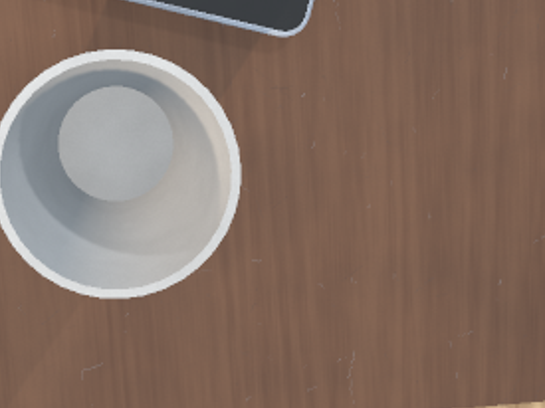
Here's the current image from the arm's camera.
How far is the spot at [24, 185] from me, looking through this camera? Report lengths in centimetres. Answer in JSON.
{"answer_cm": 30.0}
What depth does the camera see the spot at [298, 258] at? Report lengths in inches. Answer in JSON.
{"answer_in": 15.7}
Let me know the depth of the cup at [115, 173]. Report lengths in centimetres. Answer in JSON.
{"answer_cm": 37.4}
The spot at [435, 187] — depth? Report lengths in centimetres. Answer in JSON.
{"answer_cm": 40.3}
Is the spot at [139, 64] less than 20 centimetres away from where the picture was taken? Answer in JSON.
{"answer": false}
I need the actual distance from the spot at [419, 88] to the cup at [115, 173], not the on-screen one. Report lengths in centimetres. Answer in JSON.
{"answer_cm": 13.4}
